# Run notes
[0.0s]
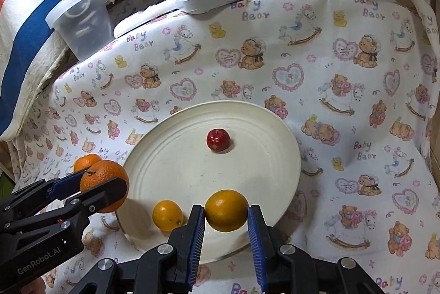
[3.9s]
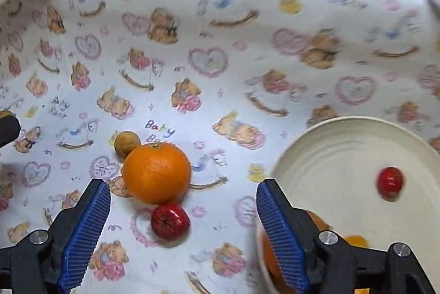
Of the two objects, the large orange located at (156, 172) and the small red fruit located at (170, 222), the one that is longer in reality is the large orange.
